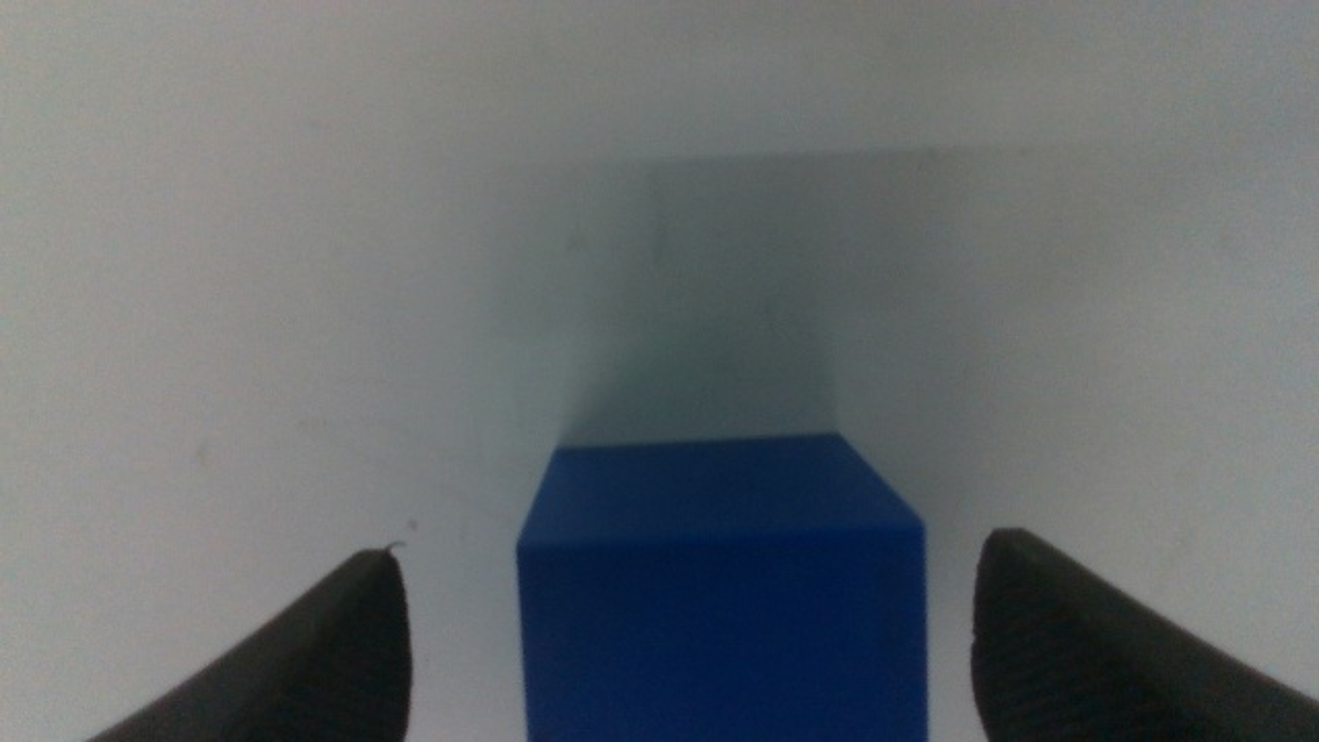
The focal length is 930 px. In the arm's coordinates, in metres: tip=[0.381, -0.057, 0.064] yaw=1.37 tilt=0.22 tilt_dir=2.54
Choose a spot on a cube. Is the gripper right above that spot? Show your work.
Cube: pixel (720, 588)
Where the gripper would land: (690, 614)
Error right in the picture ≈ 0.004 m
Error up in the picture ≈ 0.004 m
Picture right, in the arm's axes = (cos(yaw), sin(yaw)) = (cos(1.37), sin(1.37)) = (0.199, 0.980)
Picture up, in the arm's axes = (-sin(yaw), cos(yaw)) = (-0.980, 0.199)
Move = error right * picture right + error up * picture up = 0.004 * (0.199, 0.980) + 0.004 * (-0.980, 0.199) = (-0.003, 0.005) m
Target = tip + move = (0.381, -0.057) + (-0.003, 0.005) = (0.378, -0.052) m
Length of the move = sqrt((-0.003)^2 + 0.005^2) = 0.006 m
Lined up (within 0.02 m)? 0.006 < 0.02, so yes
